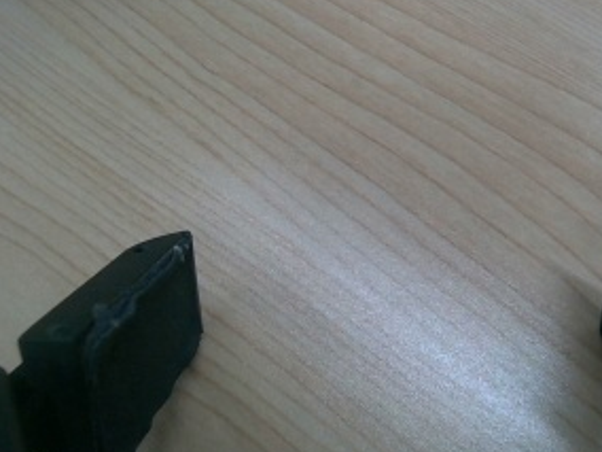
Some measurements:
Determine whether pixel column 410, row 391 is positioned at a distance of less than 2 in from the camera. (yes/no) No.
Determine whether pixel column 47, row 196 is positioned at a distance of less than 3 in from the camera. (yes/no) No.
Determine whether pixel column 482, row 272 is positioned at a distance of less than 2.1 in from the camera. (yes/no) No.
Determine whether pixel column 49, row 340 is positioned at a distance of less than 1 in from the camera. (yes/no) No.
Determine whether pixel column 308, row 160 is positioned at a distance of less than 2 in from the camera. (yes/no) No.
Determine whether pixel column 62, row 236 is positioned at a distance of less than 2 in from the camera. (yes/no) No.
